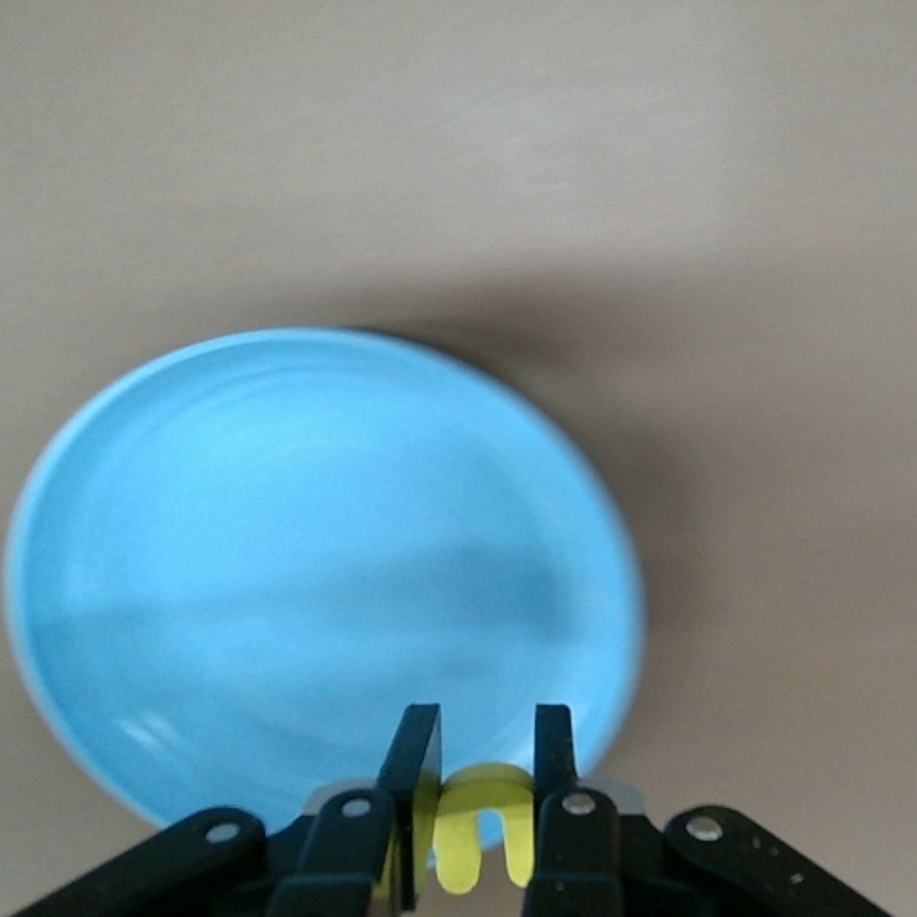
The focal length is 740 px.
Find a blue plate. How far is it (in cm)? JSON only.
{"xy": [298, 575], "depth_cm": 24.8}
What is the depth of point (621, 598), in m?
0.236
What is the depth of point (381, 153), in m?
0.213
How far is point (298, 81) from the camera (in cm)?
20.6
